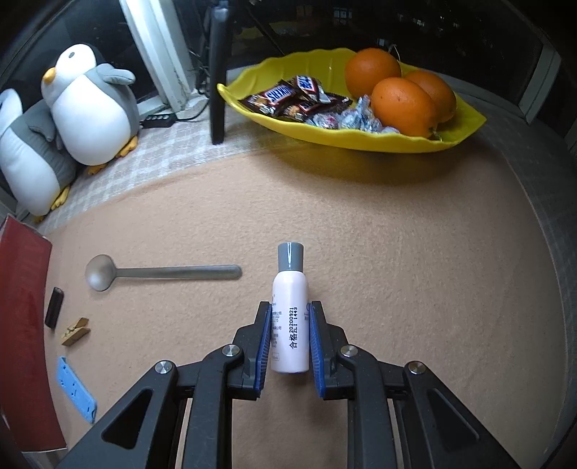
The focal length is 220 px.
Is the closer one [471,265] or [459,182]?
[471,265]

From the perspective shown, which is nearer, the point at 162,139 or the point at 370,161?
the point at 370,161

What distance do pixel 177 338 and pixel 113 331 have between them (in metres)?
0.076

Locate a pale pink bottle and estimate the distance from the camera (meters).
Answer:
[289, 281], 0.117 meters

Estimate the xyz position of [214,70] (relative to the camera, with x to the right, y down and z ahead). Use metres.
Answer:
(-0.075, -0.180, 0.158)

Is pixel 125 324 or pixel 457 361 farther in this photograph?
pixel 125 324

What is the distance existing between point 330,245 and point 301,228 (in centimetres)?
2.5

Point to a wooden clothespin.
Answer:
(75, 331)

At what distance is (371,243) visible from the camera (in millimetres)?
162

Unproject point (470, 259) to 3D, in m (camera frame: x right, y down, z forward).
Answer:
(0.162, 0.008, 0.150)

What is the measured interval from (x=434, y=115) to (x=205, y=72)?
0.312 m

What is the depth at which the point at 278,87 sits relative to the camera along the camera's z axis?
200 mm

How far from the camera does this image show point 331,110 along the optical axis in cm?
19.5

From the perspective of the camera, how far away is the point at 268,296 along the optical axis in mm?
153

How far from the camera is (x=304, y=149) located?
0.203 metres

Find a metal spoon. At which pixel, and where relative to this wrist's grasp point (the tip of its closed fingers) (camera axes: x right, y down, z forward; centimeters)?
[159,272], offset (-10.9, -1.8, 3.2)

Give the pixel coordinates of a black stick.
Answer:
[54, 306]

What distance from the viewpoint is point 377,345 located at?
0.134 m

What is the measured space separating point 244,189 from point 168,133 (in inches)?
6.79

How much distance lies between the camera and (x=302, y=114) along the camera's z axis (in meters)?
0.194

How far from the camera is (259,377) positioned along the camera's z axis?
68 mm
